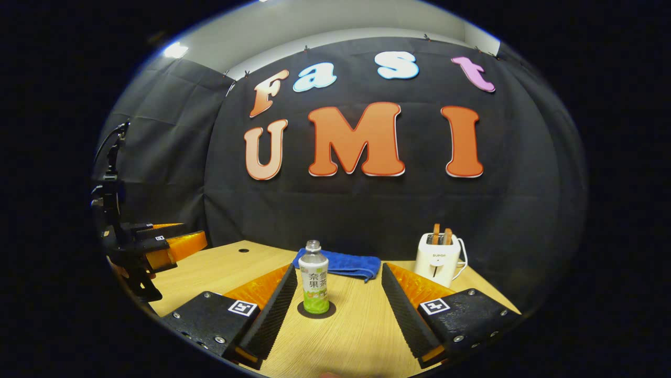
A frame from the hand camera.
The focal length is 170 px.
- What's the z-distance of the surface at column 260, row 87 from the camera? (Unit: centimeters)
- About 71.7 centimetres
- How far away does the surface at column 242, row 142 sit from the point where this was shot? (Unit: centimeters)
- About 73.9 centimetres
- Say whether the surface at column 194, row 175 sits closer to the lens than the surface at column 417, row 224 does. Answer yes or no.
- No
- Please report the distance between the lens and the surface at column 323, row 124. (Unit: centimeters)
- About 58.1 centimetres
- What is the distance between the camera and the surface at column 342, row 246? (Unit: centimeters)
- About 61.4 centimetres
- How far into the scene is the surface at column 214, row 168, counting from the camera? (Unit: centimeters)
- About 82.2 centimetres
